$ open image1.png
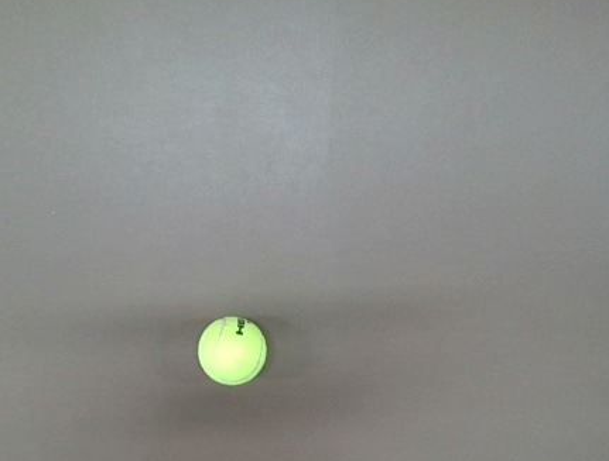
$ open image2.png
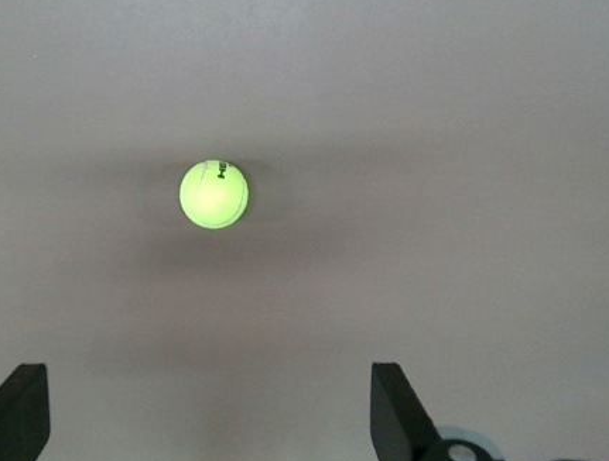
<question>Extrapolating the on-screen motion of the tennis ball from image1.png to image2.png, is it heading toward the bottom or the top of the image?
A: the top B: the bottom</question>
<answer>A</answer>
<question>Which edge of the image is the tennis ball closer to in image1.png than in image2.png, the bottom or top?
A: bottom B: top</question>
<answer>A</answer>
